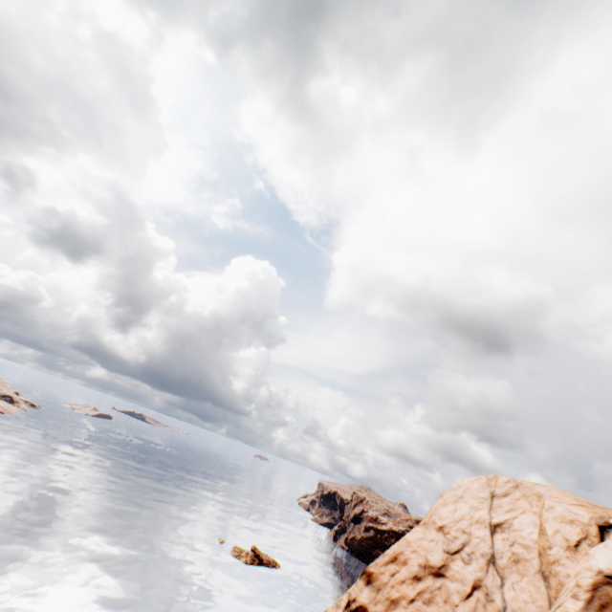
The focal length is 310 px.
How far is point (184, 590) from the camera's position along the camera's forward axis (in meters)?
42.9

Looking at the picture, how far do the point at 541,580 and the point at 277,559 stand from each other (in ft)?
184

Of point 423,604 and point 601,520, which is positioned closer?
point 601,520

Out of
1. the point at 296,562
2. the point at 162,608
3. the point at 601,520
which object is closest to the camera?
the point at 601,520

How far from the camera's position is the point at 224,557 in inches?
2260

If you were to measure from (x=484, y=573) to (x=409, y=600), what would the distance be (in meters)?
9.56

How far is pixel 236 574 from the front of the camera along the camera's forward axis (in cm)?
5297

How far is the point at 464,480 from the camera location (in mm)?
44625

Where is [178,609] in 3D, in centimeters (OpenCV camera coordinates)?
(-1607, 3823, 3853)

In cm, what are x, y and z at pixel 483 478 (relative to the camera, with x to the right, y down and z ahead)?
(2491, 2424, 4297)

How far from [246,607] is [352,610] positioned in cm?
1644

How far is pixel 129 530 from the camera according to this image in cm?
5472

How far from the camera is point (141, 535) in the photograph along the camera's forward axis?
178 feet

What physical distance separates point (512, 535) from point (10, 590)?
53445 mm

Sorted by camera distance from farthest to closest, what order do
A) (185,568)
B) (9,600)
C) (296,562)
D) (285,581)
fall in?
1. (296,562)
2. (285,581)
3. (185,568)
4. (9,600)

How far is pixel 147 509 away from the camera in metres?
67.4

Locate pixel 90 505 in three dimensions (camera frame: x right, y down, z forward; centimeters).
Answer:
(-4160, 3846, 5903)

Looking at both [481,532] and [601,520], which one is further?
[481,532]

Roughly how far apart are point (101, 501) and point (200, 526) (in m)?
21.2

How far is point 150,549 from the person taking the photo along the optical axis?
50750 millimetres

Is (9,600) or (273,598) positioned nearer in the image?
(9,600)

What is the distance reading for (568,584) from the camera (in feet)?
55.7

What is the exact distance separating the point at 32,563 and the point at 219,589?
24933mm
